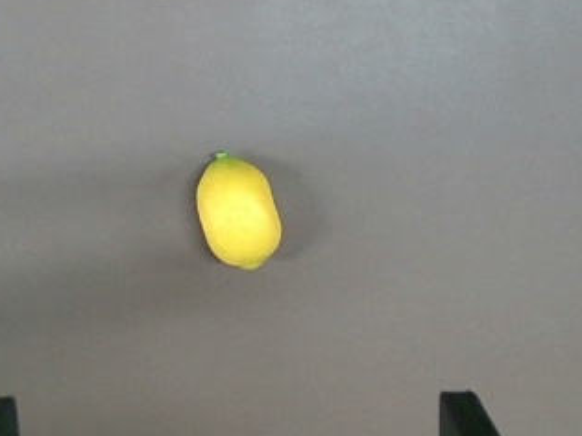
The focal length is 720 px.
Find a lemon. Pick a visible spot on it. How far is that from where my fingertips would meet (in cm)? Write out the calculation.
Where the fingertips would meet: at (230, 403), depth ≈ 16.4 cm
Lemon: at (233, 196), depth ≈ 53.5 cm
Ahead = object depth - fingertip depth = 53.5 - 16.4 = 37.1 cm
Right of the fingertips ≈ -2.2 cm
Down from the fingertips ≈ -2.0 cm
Straight-line distance = sqrt(ahead^2 + right^2 + down^2) = sqrt(37.1^2 + (-2.2)^2 + (-2.0)^2) = 37.2 cm
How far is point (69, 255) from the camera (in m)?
0.594
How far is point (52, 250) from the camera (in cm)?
59.3
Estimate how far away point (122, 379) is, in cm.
60.3
